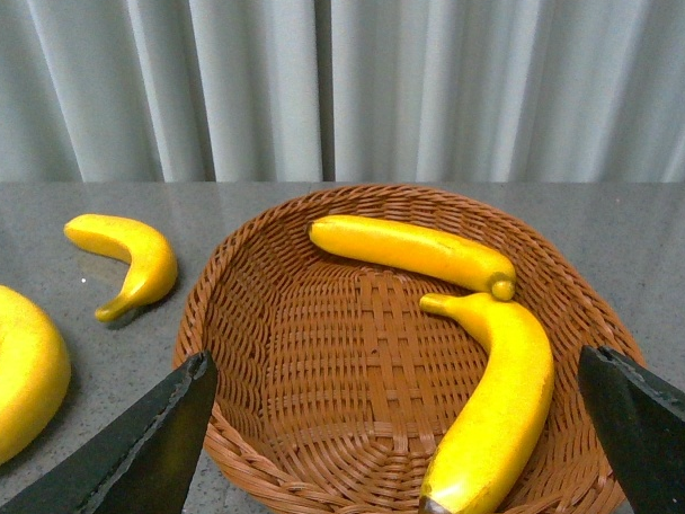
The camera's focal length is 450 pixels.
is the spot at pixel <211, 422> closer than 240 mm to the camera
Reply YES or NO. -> YES
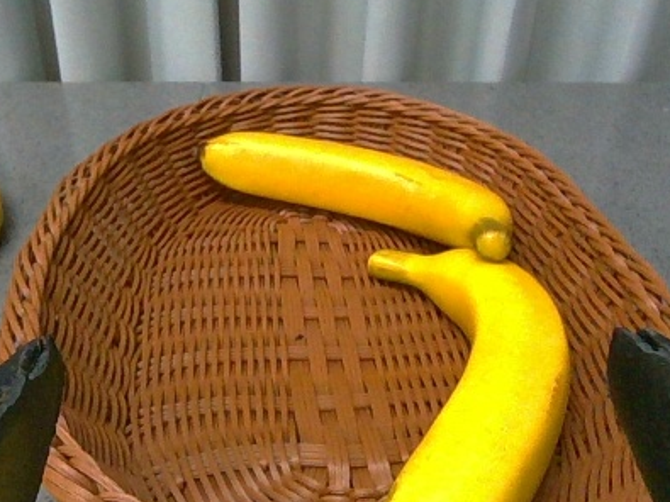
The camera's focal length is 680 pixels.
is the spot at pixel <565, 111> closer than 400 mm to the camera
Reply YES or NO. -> NO
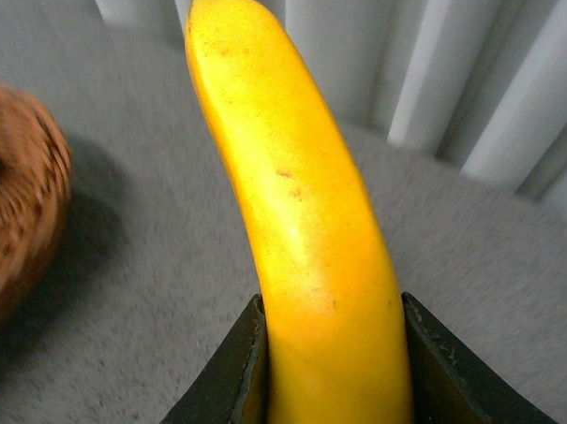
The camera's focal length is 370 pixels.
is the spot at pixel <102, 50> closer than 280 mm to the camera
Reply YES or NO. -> NO
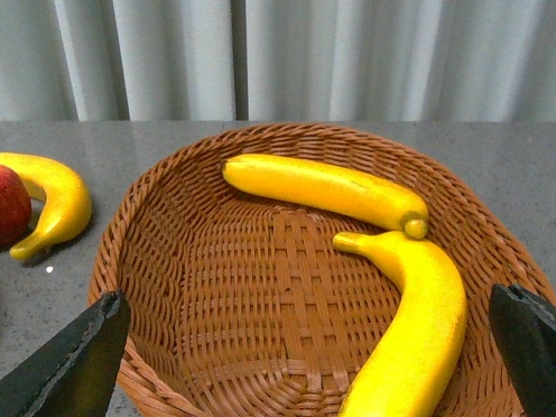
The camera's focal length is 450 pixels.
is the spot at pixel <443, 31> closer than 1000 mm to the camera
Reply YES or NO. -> YES
